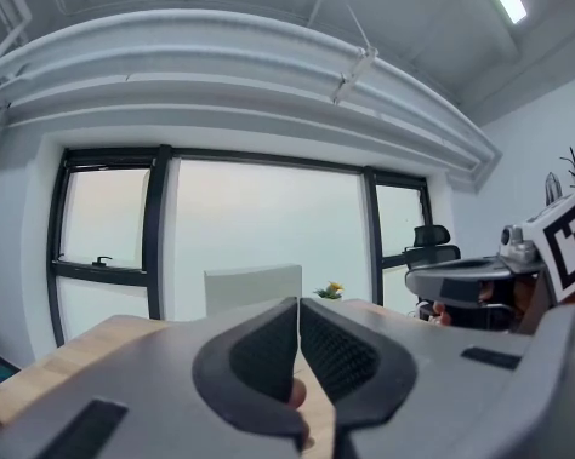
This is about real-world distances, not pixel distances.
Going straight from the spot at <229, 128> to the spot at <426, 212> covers 217.1 cm.
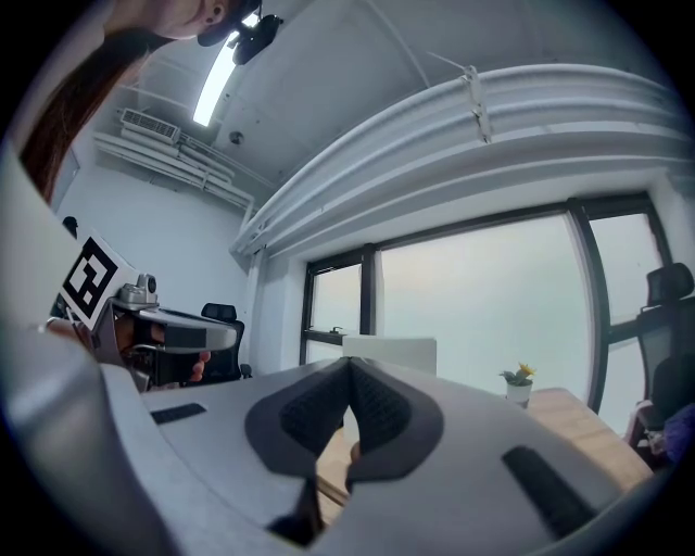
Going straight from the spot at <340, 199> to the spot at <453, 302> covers 118.4 cm.
